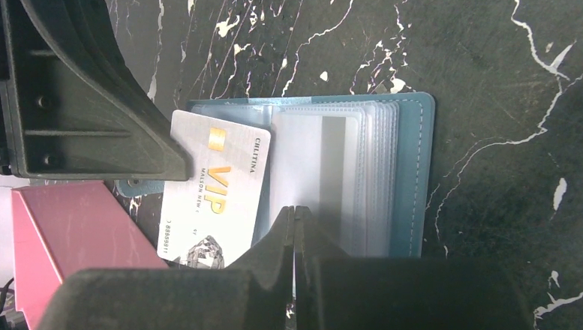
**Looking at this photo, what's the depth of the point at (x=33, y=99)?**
0.160 m

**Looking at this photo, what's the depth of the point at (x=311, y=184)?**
0.151 m

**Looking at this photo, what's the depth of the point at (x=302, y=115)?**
0.152 m

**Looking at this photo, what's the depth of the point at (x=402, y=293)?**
0.031 m

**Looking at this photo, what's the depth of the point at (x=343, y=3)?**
0.144 m

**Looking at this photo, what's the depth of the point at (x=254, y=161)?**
0.168 m

